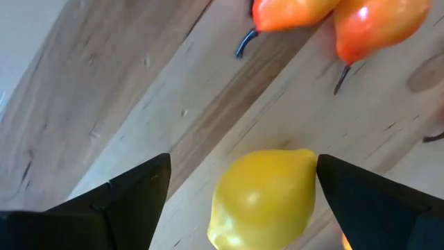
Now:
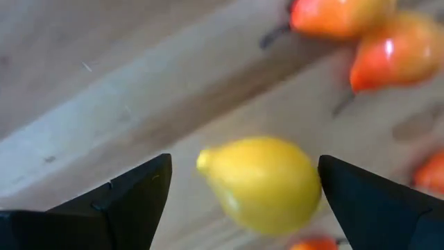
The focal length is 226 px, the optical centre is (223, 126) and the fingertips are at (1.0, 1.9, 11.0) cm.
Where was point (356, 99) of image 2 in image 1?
[352, 70]
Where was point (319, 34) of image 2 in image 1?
[285, 28]
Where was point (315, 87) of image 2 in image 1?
[306, 74]
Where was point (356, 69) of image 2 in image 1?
[340, 44]
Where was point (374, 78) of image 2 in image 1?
[361, 47]
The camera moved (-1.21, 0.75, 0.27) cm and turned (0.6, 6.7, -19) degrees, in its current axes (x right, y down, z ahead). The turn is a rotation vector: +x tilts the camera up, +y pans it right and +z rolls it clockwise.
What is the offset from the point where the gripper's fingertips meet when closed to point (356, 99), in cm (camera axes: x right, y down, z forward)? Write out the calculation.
In image 1: (352, 70)
Lens distortion: small
With the camera's turn undone = (352, 70) rotated by (-0.6, -6.7, 19) degrees = (329, 114)
Shift in x = 329 − 356 = -27 px
Pixels from centre = 329 − 223 = 106 px
Depth = (focal length × move right − pixels from centre × move ahead) / shift = (226 × (-1.21) − 106 × 0.27) / (-27) = (-273.46 − 28.62) / (-27) = -302.08 / (-27) = 11.2 cm
Right of the camera = (x − centre x) × depth / focal length = (356 − 223) × 11.2 / 226 = 6.6 cm
Down from the camera = (y − centre y) × depth / focal length = (99 − 126) × 11.2 / 226 = -1.3 cm
Offset = (right, down, depth) − fingertips = (6.6, -1.3, 11.2) − (1.0, 1.9, 11.0) = (5.6, -3.2, 0.2) cm
Is that point where the fingertips would close? no
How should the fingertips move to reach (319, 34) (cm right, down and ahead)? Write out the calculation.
In image 1: (285, 28)
Lens distortion: small
With the camera's turn undone = (285, 28) rotated by (-0.6, -6.7, 19) degrees = (284, 54)
Shift in x = 284 − 319 = -35 px
Pixels from centre = 284 − 223 = 61 px
Depth = (focal length × move right − pixels from centre × move ahead) / shift = (226 × (-1.21) − 61 × 0.27) / (-35) = (-273.46 − 16.47) / (-35) = -289.93 / (-35) = 8.3 cm
Right of the camera = (x − centre x) × depth / focal length = (319 − 223) × 8.3 / 226 = 3.5 cm
Down from the camera = (y − centre y) × depth / focal length = (34 − 126) × 8.3 / 226 = -3.4 cm
Offset = (right, down, depth) − fingertips = (3.5, -3.4, 8.3) − (1.0, 1.9, 11.0) = (2.5, -5.3, -2.7) cm
Is that point where the fingertips would close? no
